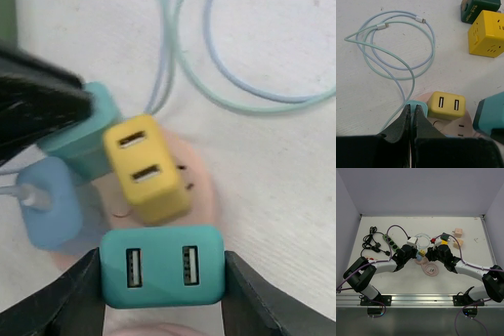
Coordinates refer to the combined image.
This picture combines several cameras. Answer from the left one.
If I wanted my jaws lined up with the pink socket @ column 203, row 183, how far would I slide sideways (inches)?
Right by 0.9 inches.
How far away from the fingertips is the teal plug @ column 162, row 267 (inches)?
0.8 inches.
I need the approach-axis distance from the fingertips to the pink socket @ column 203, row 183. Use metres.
0.088 metres.
